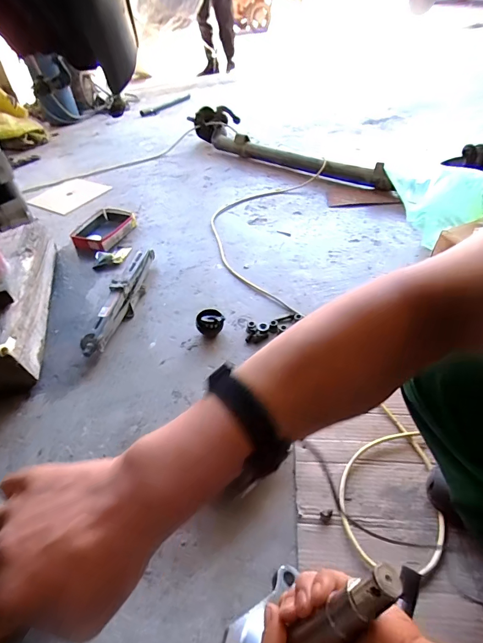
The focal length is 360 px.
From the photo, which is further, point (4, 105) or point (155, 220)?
point (4, 105)

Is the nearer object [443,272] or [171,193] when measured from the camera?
[443,272]

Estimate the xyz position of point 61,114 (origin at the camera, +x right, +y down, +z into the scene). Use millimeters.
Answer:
(-1052, -1209, 2129)

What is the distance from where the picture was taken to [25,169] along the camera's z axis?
1815mm

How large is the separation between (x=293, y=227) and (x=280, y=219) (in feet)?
0.24

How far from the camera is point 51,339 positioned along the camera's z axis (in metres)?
0.96

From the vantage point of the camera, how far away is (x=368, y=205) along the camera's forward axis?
132.5 cm

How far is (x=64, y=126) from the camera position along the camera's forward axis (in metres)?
2.17

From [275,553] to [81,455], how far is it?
1.384 ft

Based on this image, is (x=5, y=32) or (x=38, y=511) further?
(x=5, y=32)

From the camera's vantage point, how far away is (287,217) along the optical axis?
1315 mm

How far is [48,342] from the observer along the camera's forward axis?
37.42 inches

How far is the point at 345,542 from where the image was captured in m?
0.58

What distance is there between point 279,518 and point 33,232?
1.04 meters

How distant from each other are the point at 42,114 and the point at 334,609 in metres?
2.68

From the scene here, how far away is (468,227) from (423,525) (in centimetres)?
64.1

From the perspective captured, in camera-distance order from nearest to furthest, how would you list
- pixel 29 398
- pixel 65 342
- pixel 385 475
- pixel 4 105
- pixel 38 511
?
pixel 38 511 → pixel 385 475 → pixel 29 398 → pixel 65 342 → pixel 4 105

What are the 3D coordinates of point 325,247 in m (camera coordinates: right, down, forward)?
(0.272, -0.239, 1.176)

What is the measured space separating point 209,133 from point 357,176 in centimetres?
75.7

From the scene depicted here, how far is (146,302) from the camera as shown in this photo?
102.9 cm

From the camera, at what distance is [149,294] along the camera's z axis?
41.41 inches

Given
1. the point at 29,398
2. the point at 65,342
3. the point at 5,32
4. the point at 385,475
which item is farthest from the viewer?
the point at 65,342

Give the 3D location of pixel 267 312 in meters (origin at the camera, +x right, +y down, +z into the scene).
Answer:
(0.069, -0.023, 0.965)
